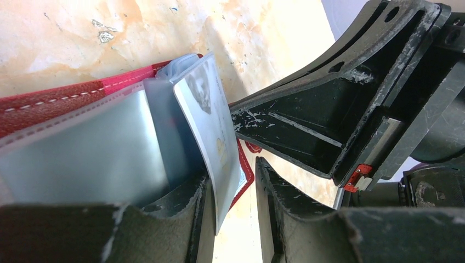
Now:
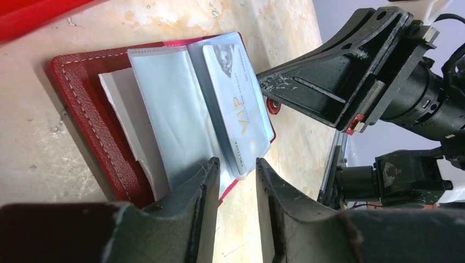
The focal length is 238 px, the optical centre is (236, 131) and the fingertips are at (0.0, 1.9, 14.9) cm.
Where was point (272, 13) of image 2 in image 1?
[237, 8]
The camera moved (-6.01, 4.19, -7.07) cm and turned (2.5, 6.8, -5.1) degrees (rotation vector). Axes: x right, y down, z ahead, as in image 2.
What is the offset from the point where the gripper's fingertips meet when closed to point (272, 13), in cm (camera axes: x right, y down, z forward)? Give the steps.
In image 1: (237, 8)
Lens distortion: small
Corrected for the turn = (237, 8) rotated by (-2.5, -6.8, 5.1) degrees = (219, 20)
Shift in x = 219 - 272 = -53 px
Pixels from centre = 219 - 236 = -17 px
Depth = (focal length · move right - pixels from centre · move ahead) / shift = (238 · (-6.01) - (-17) · (-7.07)) / (-53) = (-1430.38 - 120.19) / (-53) = -1550.57 / (-53) = 29.3 cm
Right of the camera = (x - centre x) · depth / focal length = (272 - 236) · 29.3 / 238 = 4.4 cm
Down from the camera = (y - centre y) · depth / focal length = (13 - 131) · 29.3 / 238 = -14.5 cm
Offset = (right, down, depth) - fingertips = (4.4, -14.5, 29.3) - (0.0, 1.9, 14.9) = (4.4, -16.4, 14.4) cm
Between the fingers? no
